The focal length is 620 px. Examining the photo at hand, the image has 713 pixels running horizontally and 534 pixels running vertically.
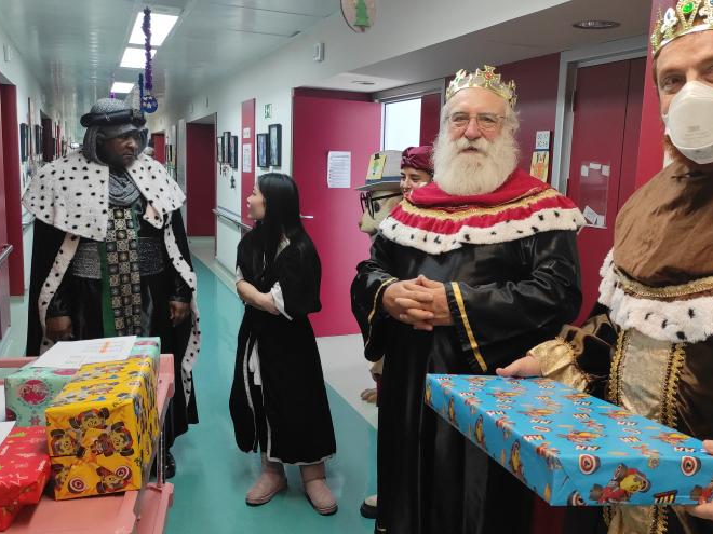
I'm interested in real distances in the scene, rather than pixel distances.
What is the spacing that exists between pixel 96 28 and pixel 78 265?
4311 millimetres

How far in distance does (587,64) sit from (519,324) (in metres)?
2.16

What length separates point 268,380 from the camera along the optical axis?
265 centimetres

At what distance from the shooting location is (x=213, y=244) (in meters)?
11.3

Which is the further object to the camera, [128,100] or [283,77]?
[128,100]

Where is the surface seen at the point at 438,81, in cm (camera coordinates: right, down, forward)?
(59, -135, 446)

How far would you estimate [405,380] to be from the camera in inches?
70.5

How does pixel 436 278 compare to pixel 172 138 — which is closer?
pixel 436 278

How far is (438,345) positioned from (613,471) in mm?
880

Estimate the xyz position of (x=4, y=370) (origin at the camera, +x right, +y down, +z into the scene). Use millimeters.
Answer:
(-2318, 686, 4227)

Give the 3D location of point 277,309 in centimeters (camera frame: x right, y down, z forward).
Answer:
(-32, 17, 257)

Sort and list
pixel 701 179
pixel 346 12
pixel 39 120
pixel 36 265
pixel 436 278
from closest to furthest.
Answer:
pixel 701 179 → pixel 436 278 → pixel 36 265 → pixel 346 12 → pixel 39 120

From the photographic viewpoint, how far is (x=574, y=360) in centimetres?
130

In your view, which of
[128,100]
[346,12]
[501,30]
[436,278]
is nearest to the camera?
[436,278]

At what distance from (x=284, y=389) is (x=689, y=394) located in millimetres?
1876

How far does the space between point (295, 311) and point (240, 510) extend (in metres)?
0.87

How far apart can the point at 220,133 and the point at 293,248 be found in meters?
6.81

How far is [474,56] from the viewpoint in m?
3.60

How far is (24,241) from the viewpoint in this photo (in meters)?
7.32

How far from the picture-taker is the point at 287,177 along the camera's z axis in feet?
8.88

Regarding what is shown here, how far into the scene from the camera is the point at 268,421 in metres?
2.68

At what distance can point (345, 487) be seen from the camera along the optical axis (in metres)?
2.83

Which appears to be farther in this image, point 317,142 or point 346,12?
point 317,142
